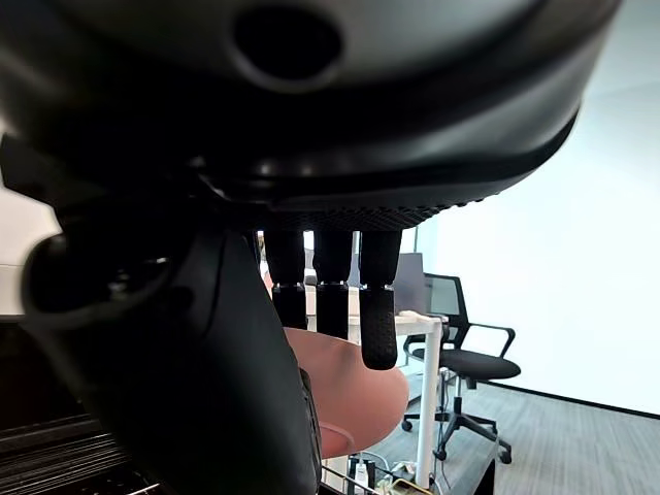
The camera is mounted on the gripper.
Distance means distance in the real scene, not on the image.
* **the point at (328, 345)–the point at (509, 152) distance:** 4 inches
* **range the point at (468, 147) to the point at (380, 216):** 1 inch
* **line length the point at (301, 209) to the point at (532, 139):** 2 inches
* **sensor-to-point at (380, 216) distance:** 3 inches
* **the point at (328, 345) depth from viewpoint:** 5 inches
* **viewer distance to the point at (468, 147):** 2 inches
